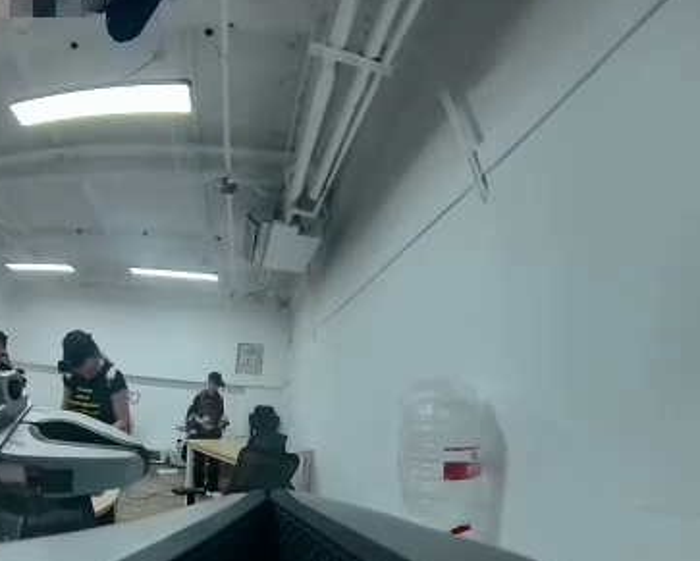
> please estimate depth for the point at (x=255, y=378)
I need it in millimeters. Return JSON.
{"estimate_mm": 4486}
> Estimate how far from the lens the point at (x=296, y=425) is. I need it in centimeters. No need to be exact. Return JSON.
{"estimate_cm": 357}
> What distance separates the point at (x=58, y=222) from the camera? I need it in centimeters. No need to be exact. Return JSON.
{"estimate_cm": 280}
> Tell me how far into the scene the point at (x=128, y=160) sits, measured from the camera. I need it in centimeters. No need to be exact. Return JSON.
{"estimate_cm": 233}
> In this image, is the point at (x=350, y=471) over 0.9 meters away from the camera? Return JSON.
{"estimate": true}
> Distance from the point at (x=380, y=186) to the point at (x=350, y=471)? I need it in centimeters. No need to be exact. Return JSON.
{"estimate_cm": 206}
